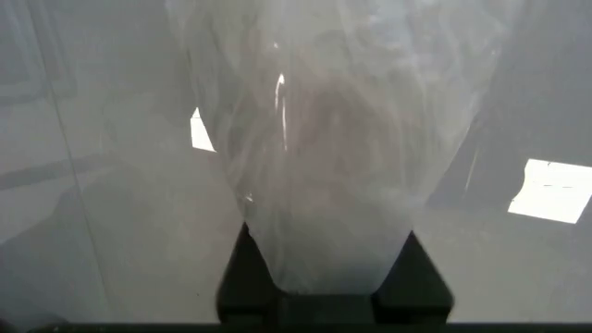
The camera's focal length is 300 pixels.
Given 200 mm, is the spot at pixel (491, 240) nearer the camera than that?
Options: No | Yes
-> Yes
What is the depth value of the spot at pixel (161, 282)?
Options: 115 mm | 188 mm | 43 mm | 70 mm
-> 188 mm
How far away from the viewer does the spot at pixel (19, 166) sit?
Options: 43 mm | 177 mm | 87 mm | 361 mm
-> 177 mm
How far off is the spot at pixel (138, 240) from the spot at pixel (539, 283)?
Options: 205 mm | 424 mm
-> 205 mm
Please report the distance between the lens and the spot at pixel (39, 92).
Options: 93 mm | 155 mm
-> 155 mm
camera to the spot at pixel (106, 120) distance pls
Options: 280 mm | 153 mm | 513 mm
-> 153 mm
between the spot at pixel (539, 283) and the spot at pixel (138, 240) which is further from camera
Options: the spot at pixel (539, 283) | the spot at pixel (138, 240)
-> the spot at pixel (138, 240)
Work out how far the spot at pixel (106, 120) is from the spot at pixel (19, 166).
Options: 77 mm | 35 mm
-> 77 mm
